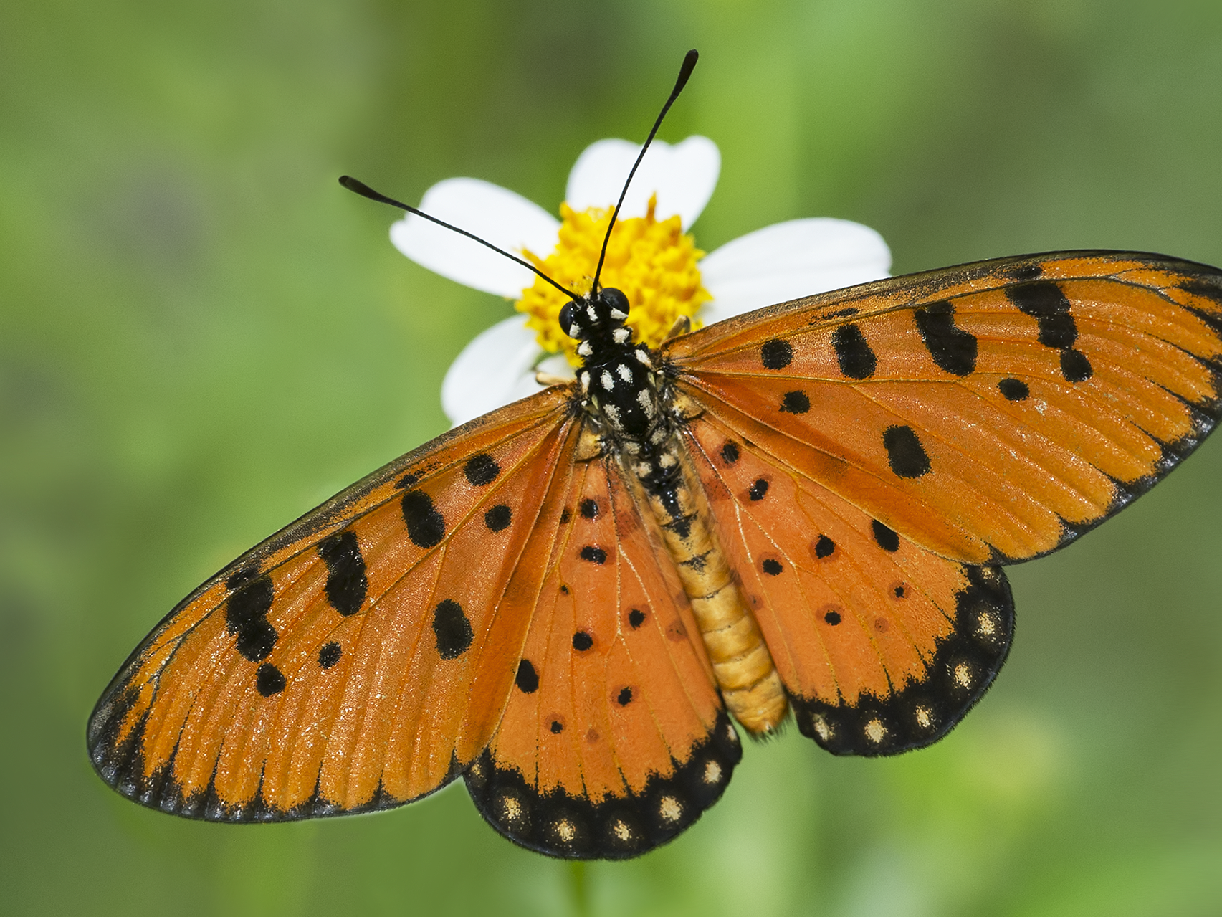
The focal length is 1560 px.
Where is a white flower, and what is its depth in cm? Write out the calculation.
Location: (672, 257)
Opposite edges: (414, 262), (874, 231)
Apparent size = √((874 − 414)² + (262 − 231)²) = 461 px
Real size ≈ 2.4 cm
Depth = focal length × real size ÷ apparent size = 1560 × 2.4 ÷ 461 = 8.1 cm
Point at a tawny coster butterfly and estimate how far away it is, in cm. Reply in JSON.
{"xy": [681, 551], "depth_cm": 6.7}
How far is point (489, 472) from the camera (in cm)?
6.5
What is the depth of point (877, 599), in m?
0.067
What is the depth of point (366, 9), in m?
0.101
